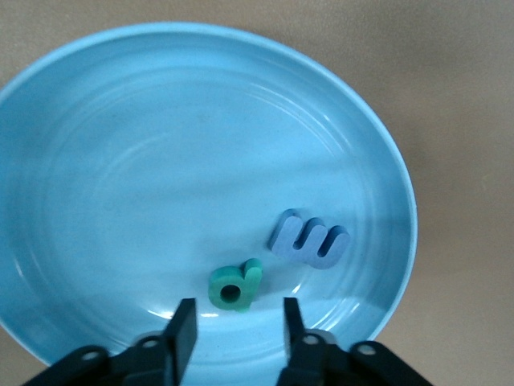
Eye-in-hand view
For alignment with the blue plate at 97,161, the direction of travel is left.
